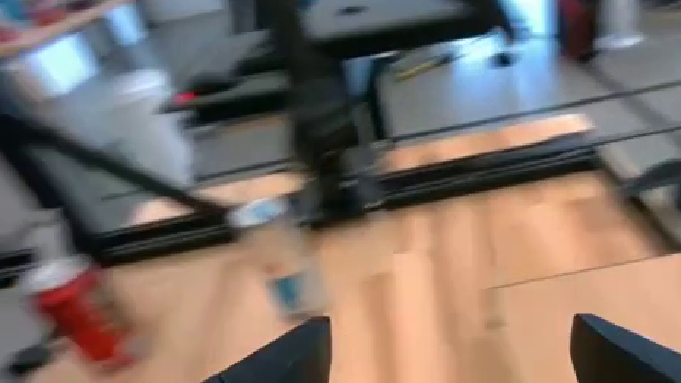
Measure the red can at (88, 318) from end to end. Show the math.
Real span ≈ 12.8 cm
Opposite edges: (50, 261), (120, 365)
Apparent span = √((120 - 50)² + (365 - 261)²) = 125 px
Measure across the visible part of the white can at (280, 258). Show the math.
Real span ≈ 5.4 cm
Opposite edges: (259, 270), (307, 244)
Apparent span = √((307 - 259)² + (270 - 244)²) = 55 px
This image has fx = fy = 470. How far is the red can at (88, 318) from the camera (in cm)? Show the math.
Depth = focal length × real span / apparent span = 470 × 12.8 / 125 = 48.1 cm
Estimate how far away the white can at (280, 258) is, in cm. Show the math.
Depth = focal length × real span / apparent span = 470 × 5.4 / 55 = 46.1 cm
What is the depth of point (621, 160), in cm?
63.5
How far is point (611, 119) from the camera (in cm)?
259.2
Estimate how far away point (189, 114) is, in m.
1.052
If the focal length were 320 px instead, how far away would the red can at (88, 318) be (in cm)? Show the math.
Depth = focal length × real span / apparent span = 320 × 12.8 / 125 = 32.8 cm
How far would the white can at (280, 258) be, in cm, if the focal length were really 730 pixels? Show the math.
Depth = focal length × real span / apparent span = 730 × 5.4 / 55 = 71.7 cm
